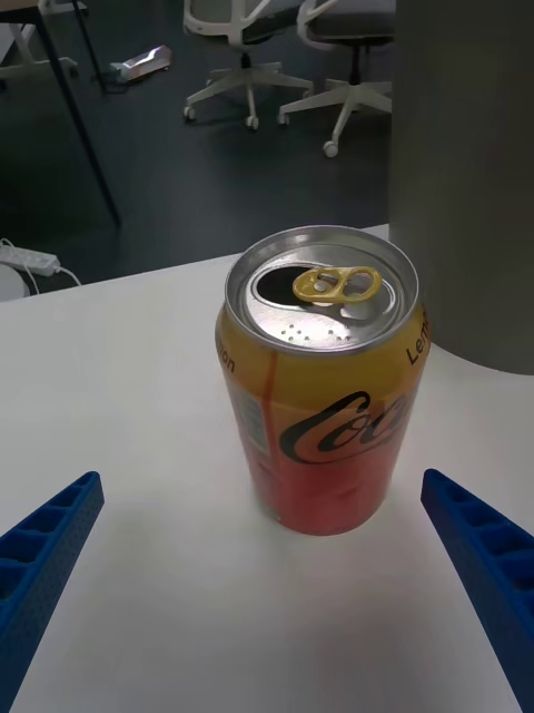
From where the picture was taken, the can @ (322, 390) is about 11.3 cm away.
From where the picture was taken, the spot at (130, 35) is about 344.4 cm away.
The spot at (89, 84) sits 280.7 cm from the camera.
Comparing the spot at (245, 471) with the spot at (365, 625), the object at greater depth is the spot at (245, 471).
